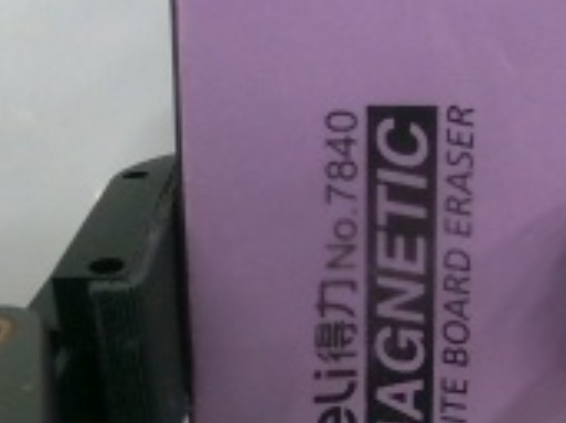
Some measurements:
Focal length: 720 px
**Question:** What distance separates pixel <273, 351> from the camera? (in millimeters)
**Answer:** approximately 97 millimeters

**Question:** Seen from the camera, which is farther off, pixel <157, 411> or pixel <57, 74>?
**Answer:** pixel <57, 74>

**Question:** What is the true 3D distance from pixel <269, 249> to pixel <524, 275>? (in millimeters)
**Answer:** approximately 36 millimeters

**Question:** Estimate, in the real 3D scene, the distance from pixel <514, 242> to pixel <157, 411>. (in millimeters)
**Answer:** approximately 53 millimeters

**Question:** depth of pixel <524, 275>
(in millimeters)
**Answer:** approximately 98 millimeters

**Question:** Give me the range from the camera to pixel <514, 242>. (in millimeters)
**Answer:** approximately 98 millimeters

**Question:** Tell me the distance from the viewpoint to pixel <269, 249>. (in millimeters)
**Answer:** approximately 97 millimeters

